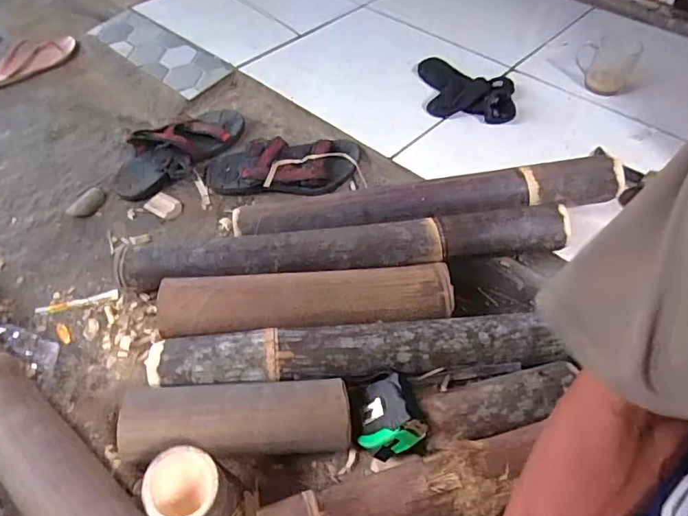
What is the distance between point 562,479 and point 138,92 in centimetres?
92.9

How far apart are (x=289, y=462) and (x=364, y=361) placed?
0.144 metres

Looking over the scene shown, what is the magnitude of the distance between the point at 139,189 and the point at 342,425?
53.2 cm

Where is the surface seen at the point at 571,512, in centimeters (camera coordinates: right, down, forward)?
(15.4, 17.3, 35.6)

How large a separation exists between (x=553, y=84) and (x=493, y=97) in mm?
155

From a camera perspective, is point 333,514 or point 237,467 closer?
point 333,514

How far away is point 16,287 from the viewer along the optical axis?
27.32 inches

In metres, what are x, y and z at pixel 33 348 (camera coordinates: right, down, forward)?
(-0.408, 0.118, 0.633)

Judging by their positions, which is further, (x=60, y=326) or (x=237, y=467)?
(x=60, y=326)

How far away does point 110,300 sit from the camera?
2.273 ft

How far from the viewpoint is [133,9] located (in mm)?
1117

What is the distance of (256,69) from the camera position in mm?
970

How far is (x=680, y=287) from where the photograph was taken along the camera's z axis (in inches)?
10.99

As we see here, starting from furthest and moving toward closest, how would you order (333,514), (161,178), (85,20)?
1. (85,20)
2. (161,178)
3. (333,514)

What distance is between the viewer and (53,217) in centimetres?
79.0

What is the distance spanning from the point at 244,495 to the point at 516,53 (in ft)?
3.386

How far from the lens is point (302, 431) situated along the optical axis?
0.530 metres

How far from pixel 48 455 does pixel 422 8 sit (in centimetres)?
117.3

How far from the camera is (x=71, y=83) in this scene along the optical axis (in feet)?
3.109

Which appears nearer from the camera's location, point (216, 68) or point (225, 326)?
point (225, 326)

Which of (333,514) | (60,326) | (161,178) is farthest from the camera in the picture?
(161,178)

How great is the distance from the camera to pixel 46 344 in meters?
0.627

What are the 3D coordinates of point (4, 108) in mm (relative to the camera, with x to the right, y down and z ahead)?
(-666, -292, 920)
